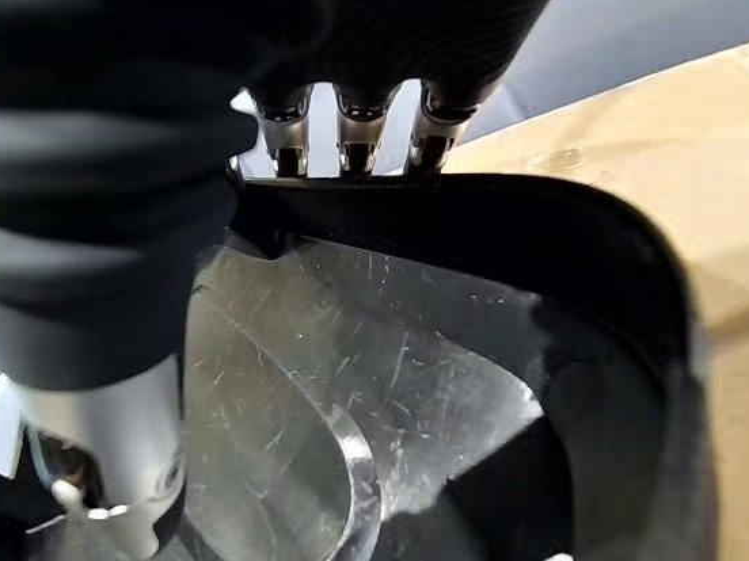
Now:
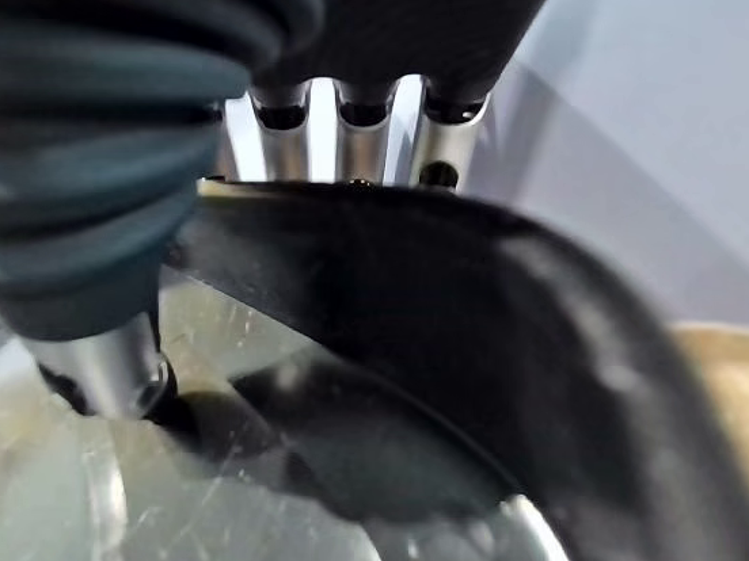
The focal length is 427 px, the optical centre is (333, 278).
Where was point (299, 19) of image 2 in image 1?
on the gripper
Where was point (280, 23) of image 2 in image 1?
on the gripper
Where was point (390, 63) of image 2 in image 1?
on the gripper
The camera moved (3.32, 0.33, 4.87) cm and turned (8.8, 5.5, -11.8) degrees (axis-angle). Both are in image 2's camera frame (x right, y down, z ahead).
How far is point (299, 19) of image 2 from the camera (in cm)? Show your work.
In image 1: it moves with the camera, so can't triangulate
Depth ≈ 6.3 cm
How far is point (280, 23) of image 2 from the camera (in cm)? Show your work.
In image 1: it moves with the camera, so can't triangulate
Depth ≈ 6.0 cm
